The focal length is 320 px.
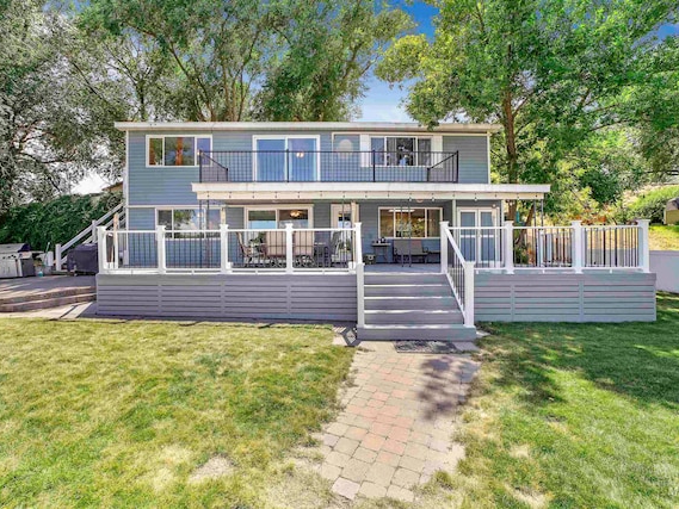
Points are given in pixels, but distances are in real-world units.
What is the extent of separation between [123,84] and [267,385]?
21560mm

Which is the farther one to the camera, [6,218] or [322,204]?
[6,218]

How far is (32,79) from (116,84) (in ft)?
12.9

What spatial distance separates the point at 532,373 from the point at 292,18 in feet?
57.1

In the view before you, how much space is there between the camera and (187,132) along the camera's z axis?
12.0 m

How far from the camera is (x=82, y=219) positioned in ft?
47.1

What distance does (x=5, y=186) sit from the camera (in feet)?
47.0

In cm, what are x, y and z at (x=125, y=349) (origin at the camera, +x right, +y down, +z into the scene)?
(-329, 147, 487)

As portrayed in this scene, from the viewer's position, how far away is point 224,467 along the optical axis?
2525 mm

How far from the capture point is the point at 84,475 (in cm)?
238

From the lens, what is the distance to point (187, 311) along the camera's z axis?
22.9 feet

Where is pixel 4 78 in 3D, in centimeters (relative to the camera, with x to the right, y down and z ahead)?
(-1461, -769, 1359)

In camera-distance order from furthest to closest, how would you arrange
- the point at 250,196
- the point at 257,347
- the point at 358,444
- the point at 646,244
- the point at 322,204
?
the point at 322,204
the point at 250,196
the point at 646,244
the point at 257,347
the point at 358,444

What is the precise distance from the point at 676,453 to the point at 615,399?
0.92m

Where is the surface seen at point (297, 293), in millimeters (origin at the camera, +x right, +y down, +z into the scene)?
(-907, 841, 6917)

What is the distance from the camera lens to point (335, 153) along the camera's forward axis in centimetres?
1195

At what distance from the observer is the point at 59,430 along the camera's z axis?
115 inches

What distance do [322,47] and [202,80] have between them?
6.66m

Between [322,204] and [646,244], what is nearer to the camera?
[646,244]

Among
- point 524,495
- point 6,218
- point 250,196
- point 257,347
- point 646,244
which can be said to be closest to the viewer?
point 524,495

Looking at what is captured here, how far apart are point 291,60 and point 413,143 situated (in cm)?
801

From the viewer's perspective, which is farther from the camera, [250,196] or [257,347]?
[250,196]

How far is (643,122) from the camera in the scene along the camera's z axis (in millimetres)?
12041
